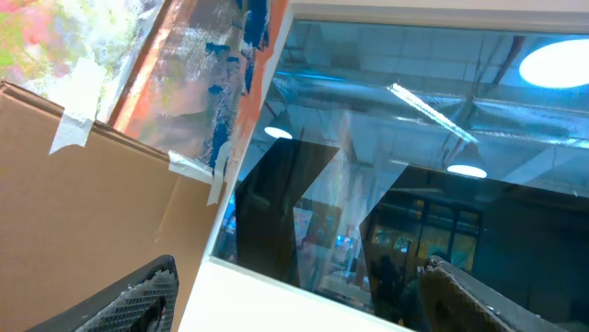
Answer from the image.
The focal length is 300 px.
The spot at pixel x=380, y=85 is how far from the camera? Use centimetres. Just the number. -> 93.4
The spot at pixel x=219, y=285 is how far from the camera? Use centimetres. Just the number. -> 86.9
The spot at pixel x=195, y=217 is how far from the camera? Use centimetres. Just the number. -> 81.3
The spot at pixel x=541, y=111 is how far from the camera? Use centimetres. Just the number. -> 79.8
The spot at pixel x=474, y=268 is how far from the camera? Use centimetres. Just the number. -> 73.3
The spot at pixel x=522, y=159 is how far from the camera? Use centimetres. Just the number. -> 77.5
